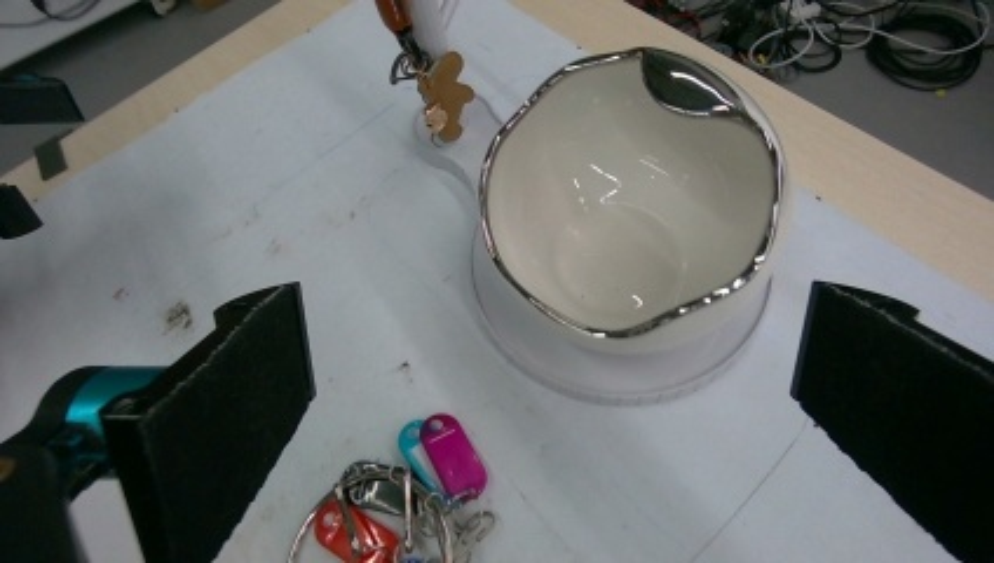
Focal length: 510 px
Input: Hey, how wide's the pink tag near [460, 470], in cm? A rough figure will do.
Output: 2cm
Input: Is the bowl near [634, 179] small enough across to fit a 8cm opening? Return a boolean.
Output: False
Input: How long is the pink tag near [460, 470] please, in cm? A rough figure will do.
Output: 5cm
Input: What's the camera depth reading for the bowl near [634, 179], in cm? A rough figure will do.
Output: 27cm
